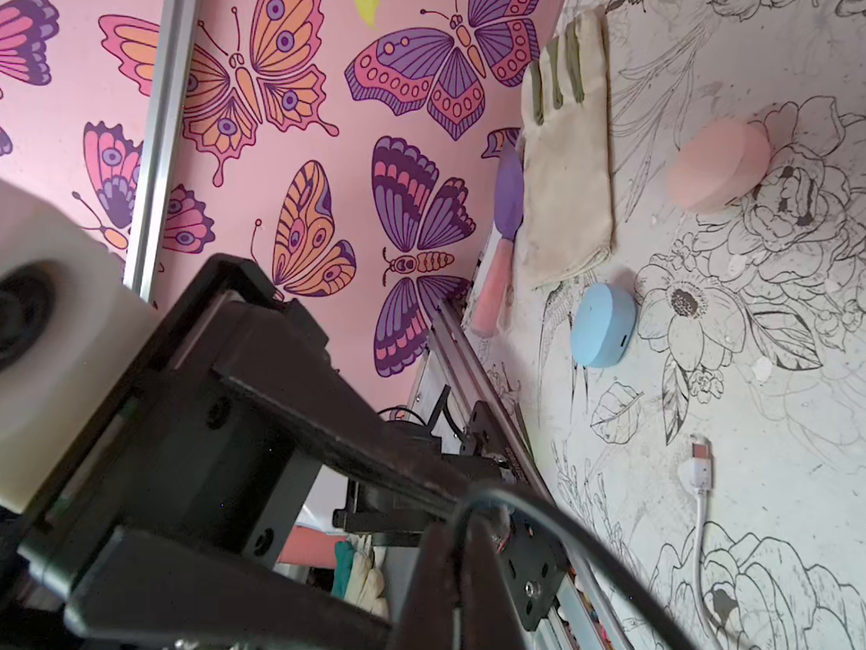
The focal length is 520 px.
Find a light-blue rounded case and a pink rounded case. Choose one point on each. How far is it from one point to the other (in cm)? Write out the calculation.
Light-blue rounded case: pixel (604, 324), depth ~ 36.5 cm
Pink rounded case: pixel (718, 175), depth ~ 29.3 cm
Difference in the image plane ~ 9.6 cm
Depth difference = 36.5 - 29.3 = 7.2 cm
Straight-line distance = sqrt(difference in the image plane**2 + depth difference**2) = sqrt(9.6**2 + 7.2**2) = 12.0 cm
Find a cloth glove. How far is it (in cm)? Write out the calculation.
Position in the image: (568, 180)
Opposite edges: (564, 280), (572, 19)
Span in pixels = sqrt((572 - 564)**2 + (280 - 19)**2) = 261 px
Real span ~ 24.2 cm
Distance from the camera = focal length * real span / span in pixels = 520 * 24.2 / 261 = 48.2 cm
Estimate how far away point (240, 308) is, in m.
0.14
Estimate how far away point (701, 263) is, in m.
0.33
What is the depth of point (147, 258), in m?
0.62
